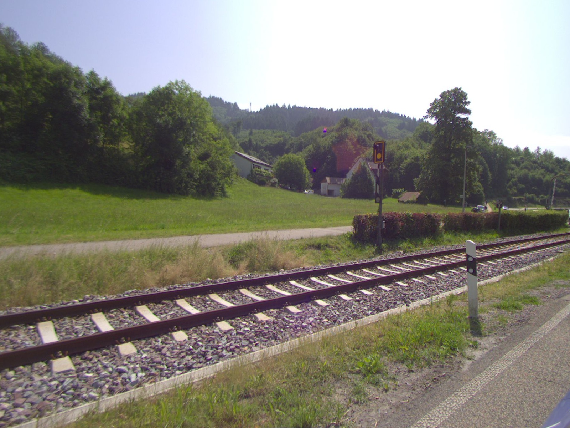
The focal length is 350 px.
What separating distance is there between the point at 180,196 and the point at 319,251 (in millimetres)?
38715

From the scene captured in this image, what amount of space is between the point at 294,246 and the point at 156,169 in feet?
132

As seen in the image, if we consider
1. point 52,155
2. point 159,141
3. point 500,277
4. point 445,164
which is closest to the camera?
point 500,277

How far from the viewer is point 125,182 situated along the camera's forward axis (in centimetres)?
4522

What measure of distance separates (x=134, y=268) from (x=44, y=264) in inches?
69.6

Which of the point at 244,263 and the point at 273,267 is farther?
the point at 273,267

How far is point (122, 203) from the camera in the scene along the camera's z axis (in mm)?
36970

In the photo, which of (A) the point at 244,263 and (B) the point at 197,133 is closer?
(A) the point at 244,263

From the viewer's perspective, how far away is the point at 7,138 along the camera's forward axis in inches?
1555

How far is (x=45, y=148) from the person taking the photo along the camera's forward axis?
41059 mm

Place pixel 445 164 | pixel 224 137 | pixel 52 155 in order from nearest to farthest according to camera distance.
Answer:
1. pixel 52 155
2. pixel 224 137
3. pixel 445 164

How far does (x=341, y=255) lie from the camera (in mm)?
12788

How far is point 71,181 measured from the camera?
41.3m

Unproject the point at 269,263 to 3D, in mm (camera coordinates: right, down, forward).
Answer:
(-442, 1361, 10125)

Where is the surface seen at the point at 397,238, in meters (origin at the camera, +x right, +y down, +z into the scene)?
(5.03, 1.08, 15.65)

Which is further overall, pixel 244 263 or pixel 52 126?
pixel 52 126

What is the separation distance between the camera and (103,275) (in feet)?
25.6

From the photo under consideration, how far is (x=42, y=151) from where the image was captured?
4078cm

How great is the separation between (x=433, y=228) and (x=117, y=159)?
41313 millimetres

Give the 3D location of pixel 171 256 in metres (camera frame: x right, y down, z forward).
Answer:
(-3.00, 1.09, 9.52)

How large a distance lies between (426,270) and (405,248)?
4987 mm

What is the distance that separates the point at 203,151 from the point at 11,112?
25.0m

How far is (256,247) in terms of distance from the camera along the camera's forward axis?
10.9m
